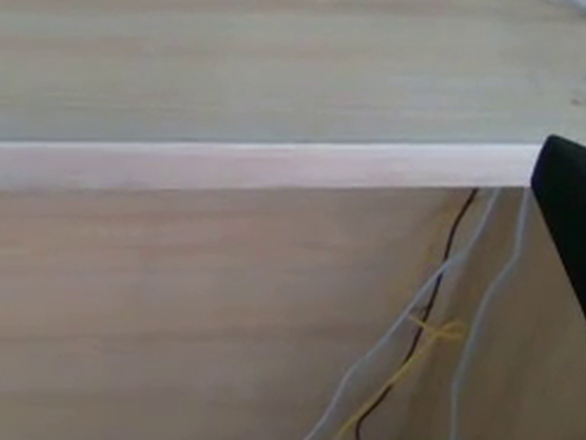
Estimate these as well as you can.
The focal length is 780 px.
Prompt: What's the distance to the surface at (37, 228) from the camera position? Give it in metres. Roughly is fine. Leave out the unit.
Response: 0.84

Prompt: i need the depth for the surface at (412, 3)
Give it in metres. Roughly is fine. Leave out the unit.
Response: 0.38

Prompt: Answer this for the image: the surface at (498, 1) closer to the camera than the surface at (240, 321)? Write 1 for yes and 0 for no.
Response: 1

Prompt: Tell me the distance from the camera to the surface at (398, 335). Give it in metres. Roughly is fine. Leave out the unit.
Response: 1.08

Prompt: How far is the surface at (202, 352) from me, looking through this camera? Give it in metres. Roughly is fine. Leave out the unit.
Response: 1.04

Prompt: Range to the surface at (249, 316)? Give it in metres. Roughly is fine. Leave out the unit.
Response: 1.01

